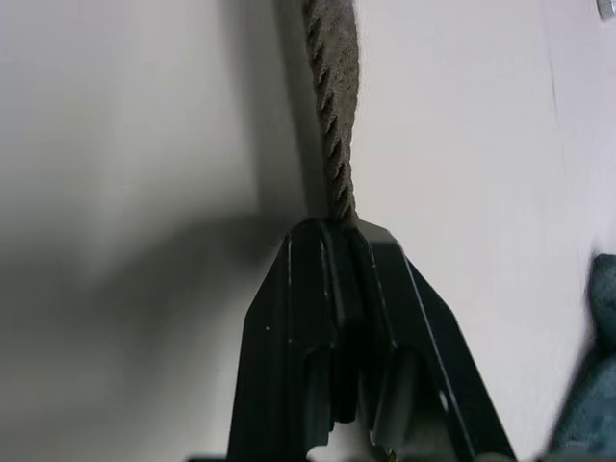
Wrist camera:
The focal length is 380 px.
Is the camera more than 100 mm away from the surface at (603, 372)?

yes

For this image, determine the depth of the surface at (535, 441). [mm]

225 mm

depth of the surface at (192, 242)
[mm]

88 mm

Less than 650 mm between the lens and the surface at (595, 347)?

yes

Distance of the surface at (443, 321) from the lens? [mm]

62 mm

